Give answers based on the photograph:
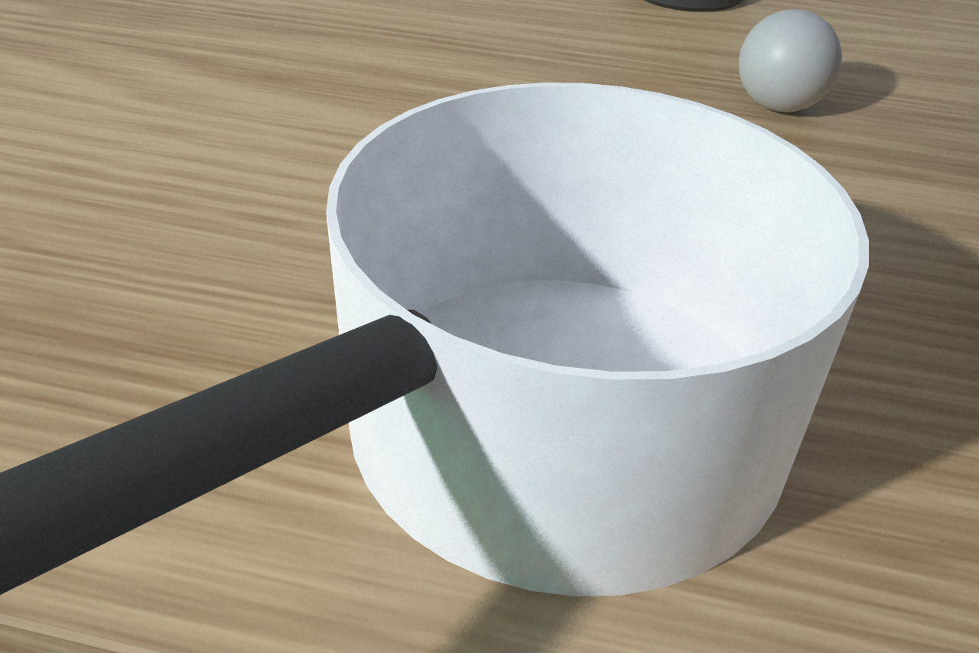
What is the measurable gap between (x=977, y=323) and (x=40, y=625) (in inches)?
15.07

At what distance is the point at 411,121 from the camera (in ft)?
1.172

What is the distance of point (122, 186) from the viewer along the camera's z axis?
0.487m

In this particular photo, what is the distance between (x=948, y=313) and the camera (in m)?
0.435

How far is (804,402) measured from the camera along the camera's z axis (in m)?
0.292

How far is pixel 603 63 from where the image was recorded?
0.621 meters

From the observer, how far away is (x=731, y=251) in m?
0.388

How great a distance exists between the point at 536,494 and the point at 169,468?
11.1 cm

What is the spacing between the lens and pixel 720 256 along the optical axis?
39.3cm

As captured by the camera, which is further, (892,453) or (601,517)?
(892,453)

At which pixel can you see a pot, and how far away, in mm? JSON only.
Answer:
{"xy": [542, 276], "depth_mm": 433}

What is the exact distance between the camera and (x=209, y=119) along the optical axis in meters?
0.543

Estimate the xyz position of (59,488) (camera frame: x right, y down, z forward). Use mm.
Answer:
(-84, 32, 193)

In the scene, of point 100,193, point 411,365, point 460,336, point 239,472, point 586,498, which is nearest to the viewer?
point 239,472

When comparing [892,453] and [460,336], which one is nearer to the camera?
[892,453]

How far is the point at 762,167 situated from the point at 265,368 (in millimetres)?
209

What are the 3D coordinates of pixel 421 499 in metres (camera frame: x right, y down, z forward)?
(-0.021, 0.054, 0.310)

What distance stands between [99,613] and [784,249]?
0.859 ft
